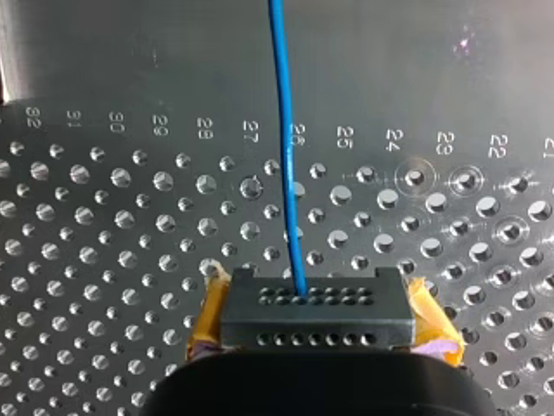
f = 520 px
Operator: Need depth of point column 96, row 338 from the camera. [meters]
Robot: About 0.272 m
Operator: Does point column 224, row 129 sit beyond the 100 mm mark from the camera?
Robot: Yes
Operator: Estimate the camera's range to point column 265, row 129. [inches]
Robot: About 8.7 in
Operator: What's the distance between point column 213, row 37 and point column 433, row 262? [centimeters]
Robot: About 13.1 cm
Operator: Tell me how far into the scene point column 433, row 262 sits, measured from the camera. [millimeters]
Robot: About 221 mm
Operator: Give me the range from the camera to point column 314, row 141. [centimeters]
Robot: About 21.7 cm
